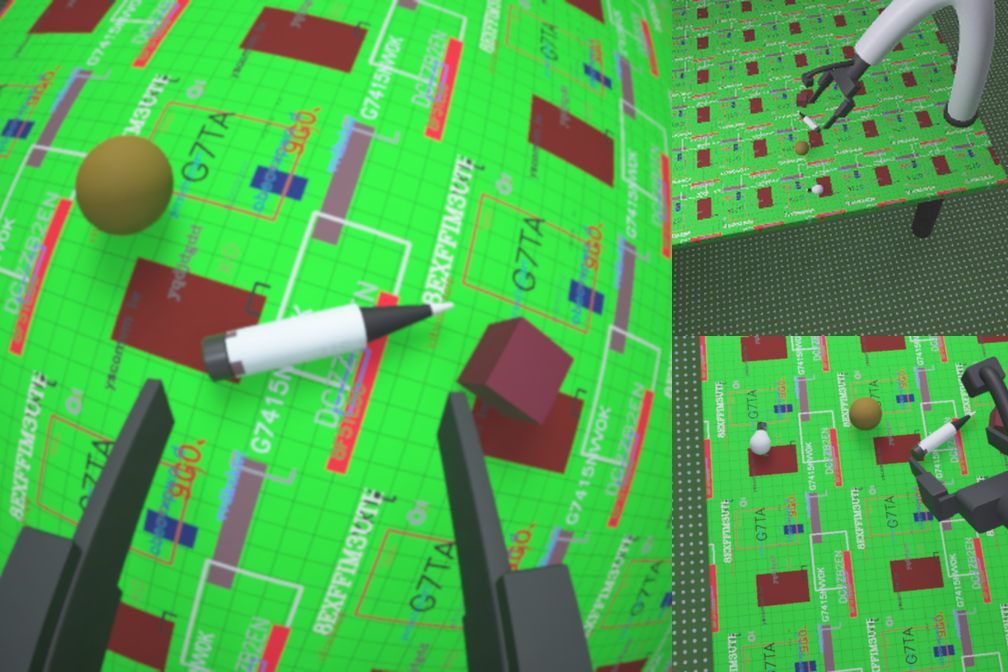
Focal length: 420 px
Prompt: How far is the marker near x=307, y=337 from me, looking through this camera? In mm, please.
Response: ~144 millimetres

Prompt: Do you think the ball near x=124, y=186 or the surface at x=362, y=47 is closer to the camera?
Response: the ball near x=124, y=186

Prompt: Find the distance between the surface at x=28, y=145 and the camera. In mm, please.
Response: ~155 millimetres

Prompt: How much distance separates the camera from the block near x=517, y=370? In mm, please.
Response: ~138 millimetres

Prompt: The surface at x=249, y=406 — depth? In mm, please.
Response: ~157 millimetres

Prompt: which one is more distant the surface at x=602, y=159 or the surface at x=525, y=329
Response: the surface at x=602, y=159

